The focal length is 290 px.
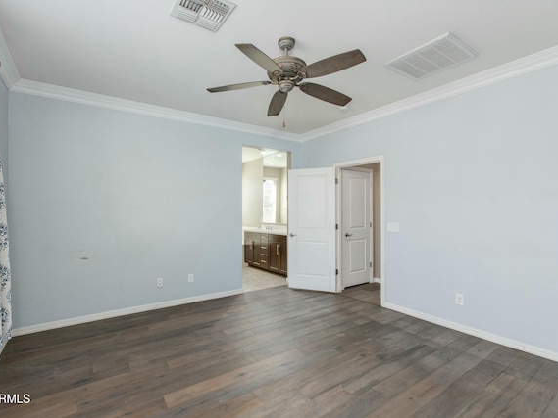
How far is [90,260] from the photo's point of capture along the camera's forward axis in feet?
11.6

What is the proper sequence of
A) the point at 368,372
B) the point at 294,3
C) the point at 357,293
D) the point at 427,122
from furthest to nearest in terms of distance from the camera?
the point at 357,293 > the point at 427,122 > the point at 368,372 > the point at 294,3

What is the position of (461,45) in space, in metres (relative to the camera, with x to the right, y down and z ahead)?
(1.55, -1.40, 2.54)

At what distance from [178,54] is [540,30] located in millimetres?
2979

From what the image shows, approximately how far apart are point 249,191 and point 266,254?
1947mm

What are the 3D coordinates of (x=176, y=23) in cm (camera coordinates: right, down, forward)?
(-78, -140, 220)

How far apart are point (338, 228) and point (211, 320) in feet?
7.97

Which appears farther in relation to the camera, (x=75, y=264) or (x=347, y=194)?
(x=347, y=194)

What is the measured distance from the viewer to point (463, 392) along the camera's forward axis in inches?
86.6

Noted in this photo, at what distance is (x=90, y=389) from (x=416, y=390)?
2440 millimetres

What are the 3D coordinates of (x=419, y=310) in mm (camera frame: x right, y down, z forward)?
(1747, 1274, 3706)

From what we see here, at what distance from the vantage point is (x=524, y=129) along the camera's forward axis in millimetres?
2856

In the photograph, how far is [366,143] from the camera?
4.34 m

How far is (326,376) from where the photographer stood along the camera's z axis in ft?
7.79

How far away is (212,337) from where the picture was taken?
3.09 meters

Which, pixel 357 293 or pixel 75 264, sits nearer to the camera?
pixel 75 264

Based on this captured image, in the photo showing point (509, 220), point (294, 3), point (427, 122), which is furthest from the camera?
point (427, 122)

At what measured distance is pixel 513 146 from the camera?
293 centimetres

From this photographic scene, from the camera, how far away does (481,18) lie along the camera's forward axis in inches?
86.4

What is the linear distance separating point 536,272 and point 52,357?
14.8ft

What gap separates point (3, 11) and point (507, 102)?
4354 mm

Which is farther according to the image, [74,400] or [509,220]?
[509,220]

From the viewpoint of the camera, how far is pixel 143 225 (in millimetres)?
3874
